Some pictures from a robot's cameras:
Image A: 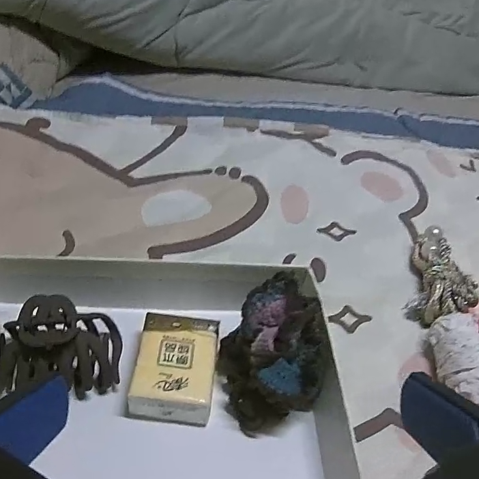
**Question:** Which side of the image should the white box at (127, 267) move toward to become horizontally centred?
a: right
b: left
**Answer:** a

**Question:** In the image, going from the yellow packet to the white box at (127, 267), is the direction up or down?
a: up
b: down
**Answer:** a

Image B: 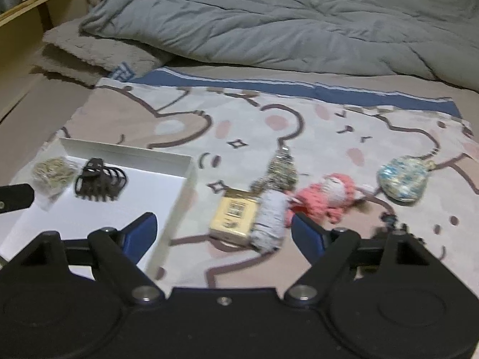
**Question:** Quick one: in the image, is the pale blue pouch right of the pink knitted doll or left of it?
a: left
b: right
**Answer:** b

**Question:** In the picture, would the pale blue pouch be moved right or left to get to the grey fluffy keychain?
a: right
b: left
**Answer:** b

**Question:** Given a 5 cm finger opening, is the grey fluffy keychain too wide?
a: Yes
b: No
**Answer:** b

